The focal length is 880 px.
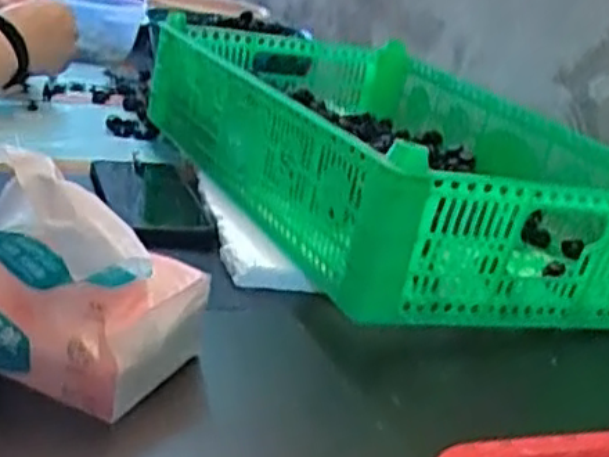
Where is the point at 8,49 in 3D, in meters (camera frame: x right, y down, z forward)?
(-0.288, -0.175, 0.841)

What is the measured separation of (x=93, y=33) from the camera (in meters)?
1.223

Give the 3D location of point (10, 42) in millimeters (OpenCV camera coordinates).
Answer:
(-287, -182, 842)

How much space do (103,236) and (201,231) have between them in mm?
230

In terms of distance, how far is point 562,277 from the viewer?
623 millimetres

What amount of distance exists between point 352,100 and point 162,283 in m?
0.615

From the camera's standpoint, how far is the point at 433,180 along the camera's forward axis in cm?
53.3

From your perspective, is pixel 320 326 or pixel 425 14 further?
pixel 425 14

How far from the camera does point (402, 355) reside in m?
0.561

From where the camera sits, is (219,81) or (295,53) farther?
(295,53)

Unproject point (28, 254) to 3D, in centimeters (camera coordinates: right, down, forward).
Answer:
(-14.4, 1.3, 44.7)

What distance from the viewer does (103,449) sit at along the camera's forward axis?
403mm

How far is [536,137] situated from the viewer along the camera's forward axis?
2.732 feet

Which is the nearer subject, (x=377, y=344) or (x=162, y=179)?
(x=377, y=344)

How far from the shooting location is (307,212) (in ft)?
2.067

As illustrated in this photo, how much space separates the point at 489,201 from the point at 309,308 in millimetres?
133

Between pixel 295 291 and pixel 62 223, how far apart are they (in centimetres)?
22.1

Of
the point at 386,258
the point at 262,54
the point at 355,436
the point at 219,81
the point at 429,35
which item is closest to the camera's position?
the point at 355,436

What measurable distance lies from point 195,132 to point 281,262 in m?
0.266

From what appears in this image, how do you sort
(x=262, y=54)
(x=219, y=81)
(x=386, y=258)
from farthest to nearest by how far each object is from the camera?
(x=262, y=54) > (x=219, y=81) > (x=386, y=258)

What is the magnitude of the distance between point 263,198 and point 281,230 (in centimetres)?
4.2

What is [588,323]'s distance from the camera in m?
0.647

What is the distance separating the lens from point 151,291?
44.3 centimetres
